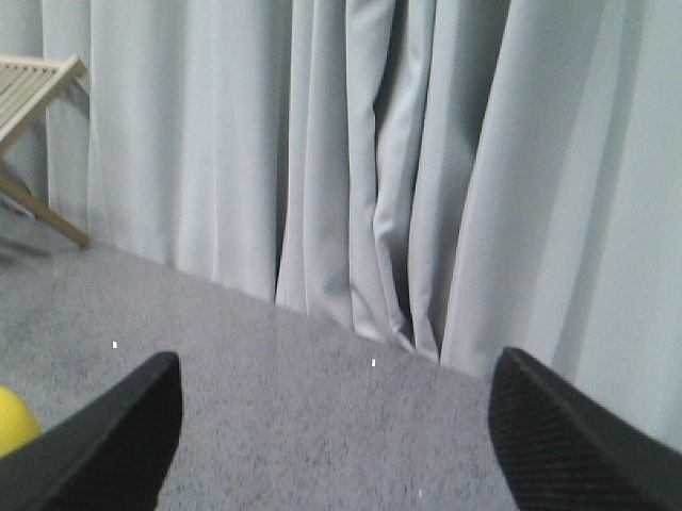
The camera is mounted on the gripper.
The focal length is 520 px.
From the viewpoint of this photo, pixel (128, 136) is 0.750 m away.
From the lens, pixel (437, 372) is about 0.544 m away.
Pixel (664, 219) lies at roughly 0.449 m from the camera.
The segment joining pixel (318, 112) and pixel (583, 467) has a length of 0.519 m.
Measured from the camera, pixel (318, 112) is 0.564 m away.
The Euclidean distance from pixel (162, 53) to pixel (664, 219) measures 0.632 m.
